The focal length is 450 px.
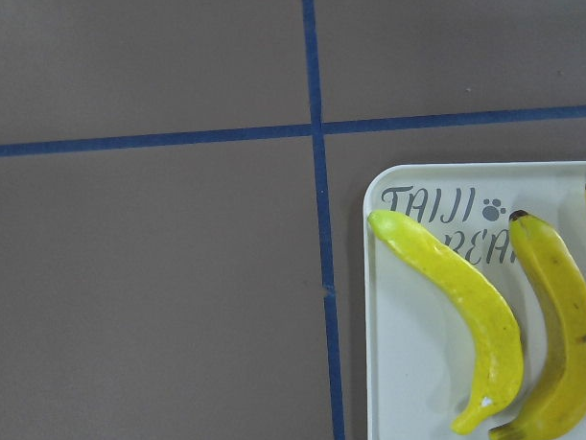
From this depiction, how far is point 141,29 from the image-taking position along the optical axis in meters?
0.363

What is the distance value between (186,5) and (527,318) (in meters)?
0.387

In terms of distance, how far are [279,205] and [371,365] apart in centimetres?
15.3

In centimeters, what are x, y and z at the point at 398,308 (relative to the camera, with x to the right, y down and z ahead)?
(8.9, 7.4, 37.6)

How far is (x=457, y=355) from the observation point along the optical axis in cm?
38.0

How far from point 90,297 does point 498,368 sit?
13.25 inches

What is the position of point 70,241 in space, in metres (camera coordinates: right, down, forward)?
(-0.185, 0.018, 0.369)

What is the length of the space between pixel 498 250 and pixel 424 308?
7.9 centimetres

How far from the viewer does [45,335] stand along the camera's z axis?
371mm

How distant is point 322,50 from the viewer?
0.368 meters

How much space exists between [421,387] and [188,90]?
1.037ft

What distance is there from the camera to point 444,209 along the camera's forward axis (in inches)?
14.74

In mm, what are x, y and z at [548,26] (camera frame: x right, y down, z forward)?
(212, -161, 372)

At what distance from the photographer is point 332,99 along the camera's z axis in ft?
1.212

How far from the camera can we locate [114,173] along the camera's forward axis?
36.7 cm

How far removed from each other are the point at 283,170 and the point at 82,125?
0.169 m

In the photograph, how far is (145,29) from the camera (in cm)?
36.3

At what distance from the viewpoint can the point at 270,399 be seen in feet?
1.240
